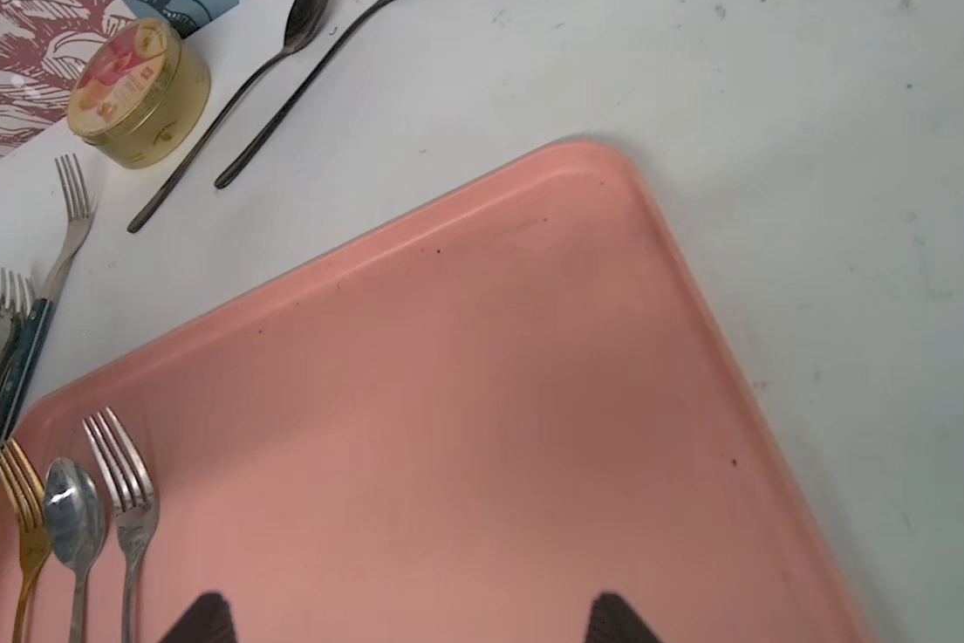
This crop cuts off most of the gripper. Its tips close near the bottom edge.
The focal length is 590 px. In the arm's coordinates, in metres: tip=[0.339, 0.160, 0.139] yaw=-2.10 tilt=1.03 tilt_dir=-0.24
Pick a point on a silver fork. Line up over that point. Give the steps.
Silver fork: pixel (124, 489)
Going straight down, the gripper lands at: (572, 631)
Error right in the picture ≈ -0.220 m
Error up in the picture ≈ 0.059 m
Picture right, in the arm's axes = (cos(yaw), sin(yaw)) = (cos(-2.10), sin(-2.10)) = (-0.505, -0.863)
Picture up, in the arm's axes = (-sin(yaw), cos(yaw)) = (0.863, -0.505)
Move = error right * picture right + error up * picture up = -0.220 * (-0.505, -0.863) + 0.059 * (0.863, -0.505) = (0.162, 0.160) m
New position = tip + move = (0.339, 0.160) + (0.162, 0.160) = (0.501, 0.320) m
Distance to move = sqrt(0.162^2 + 0.160^2) = 0.228 m
Lined up before moving (within 0.02 m)? 0.228 >= 0.02, so no
